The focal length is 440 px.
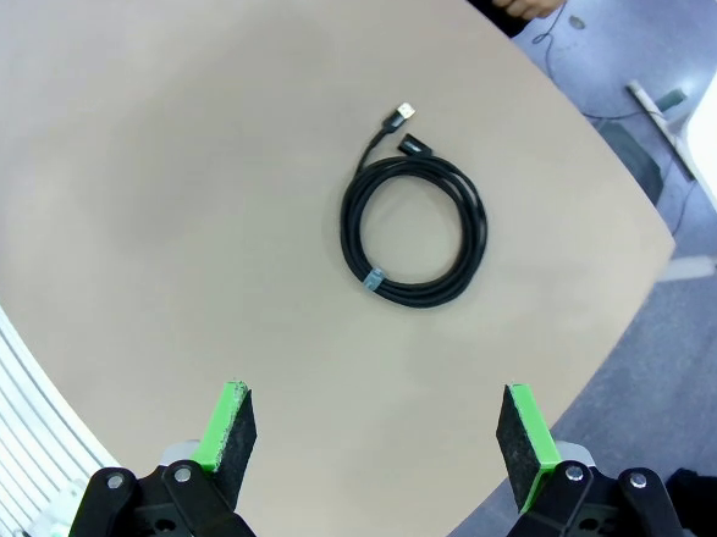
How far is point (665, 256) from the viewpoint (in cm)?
44.4

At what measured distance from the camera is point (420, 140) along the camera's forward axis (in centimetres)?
41.4

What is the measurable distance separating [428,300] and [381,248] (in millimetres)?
62

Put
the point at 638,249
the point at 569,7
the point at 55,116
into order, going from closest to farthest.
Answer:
the point at 55,116
the point at 638,249
the point at 569,7

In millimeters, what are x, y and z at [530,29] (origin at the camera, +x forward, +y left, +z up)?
(1488, -672, 942)

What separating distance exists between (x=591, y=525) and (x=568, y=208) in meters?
0.402

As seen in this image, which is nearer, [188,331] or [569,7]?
[188,331]

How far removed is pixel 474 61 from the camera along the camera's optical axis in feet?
1.429

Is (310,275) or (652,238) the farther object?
(652,238)

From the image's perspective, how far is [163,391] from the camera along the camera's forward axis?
1.175 feet

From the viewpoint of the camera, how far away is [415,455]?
380 mm

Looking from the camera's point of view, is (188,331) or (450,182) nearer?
(188,331)

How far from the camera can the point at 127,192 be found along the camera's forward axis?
374 millimetres

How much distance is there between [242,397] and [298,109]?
0.338m

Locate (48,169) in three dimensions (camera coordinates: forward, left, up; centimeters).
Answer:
(36.5, 31.2, 10.3)

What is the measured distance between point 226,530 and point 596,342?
440mm

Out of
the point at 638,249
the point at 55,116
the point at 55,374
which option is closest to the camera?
the point at 55,374

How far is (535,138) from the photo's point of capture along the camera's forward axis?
43.3 cm

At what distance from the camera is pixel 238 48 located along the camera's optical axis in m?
0.404

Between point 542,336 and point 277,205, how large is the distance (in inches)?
11.05

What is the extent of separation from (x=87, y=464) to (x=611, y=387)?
1.544 m

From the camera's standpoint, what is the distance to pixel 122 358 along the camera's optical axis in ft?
1.169

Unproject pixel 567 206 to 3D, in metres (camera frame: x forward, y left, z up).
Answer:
(0.429, -0.218, 0.066)
